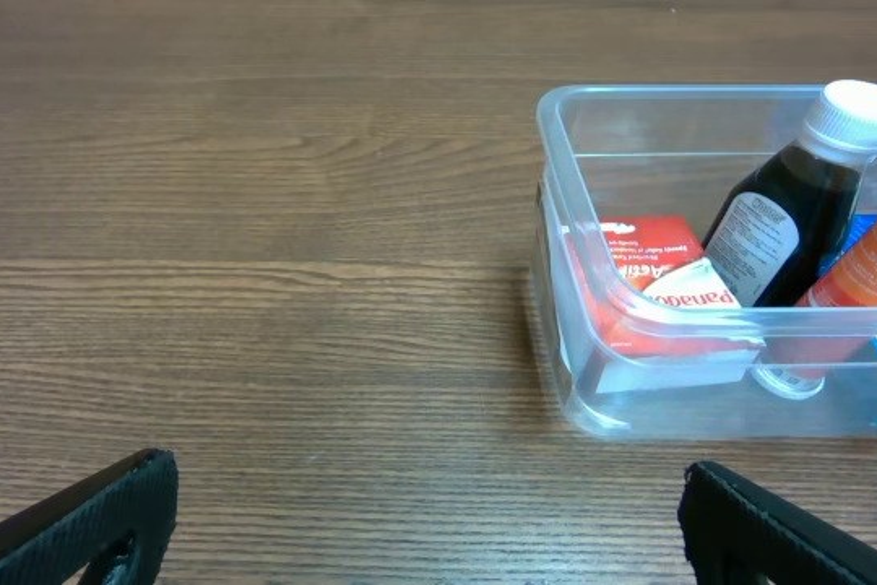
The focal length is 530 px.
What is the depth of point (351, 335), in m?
0.264
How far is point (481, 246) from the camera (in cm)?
30.7
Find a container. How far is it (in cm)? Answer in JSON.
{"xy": [655, 147], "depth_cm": 25.4}
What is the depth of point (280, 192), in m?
0.335
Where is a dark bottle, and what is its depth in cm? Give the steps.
Location: (785, 216)
Edges: (770, 161), (849, 221)
Size in the image = √((849 - 770)² + (221 - 161)²) = 99 px
Physical size ≈ 4.1 cm
Distance from the camera = focal length · physical size / size in the image = 530 · 4.1 / 99 = 21.9 cm
